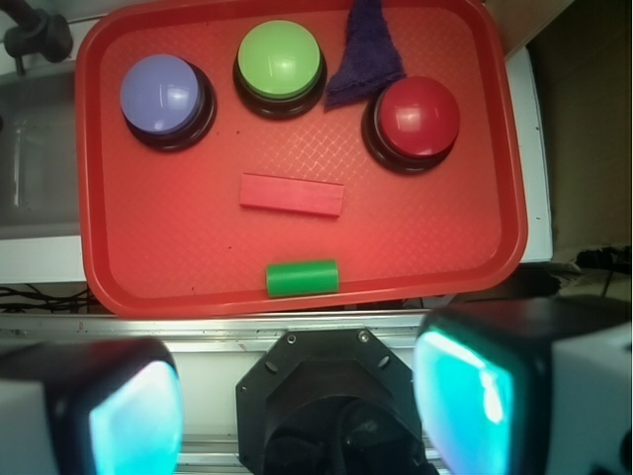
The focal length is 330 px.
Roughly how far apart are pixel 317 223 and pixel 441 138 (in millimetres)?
131

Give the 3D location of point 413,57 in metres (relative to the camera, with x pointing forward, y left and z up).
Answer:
(0.309, -0.111, 0.180)

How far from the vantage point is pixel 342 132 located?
0.309 metres

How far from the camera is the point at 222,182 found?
30.6 cm

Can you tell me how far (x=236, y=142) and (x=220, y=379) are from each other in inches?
8.65

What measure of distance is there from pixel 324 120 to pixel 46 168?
0.283 m

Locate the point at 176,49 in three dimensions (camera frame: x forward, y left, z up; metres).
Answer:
(0.309, 0.122, 0.189)

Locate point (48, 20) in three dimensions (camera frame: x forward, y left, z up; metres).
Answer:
(0.283, 0.247, 0.217)

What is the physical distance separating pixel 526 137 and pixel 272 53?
0.262m

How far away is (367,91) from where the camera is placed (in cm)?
29.4

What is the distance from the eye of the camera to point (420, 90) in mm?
272

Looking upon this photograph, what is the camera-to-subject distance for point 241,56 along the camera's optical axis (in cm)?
27.3

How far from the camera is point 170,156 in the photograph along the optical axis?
0.306 m

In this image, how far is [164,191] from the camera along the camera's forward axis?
305 millimetres

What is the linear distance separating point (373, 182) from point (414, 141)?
0.053m

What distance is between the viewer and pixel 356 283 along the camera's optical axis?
11.93 inches

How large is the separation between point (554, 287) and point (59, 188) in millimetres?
504

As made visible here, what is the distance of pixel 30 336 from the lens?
29.6cm
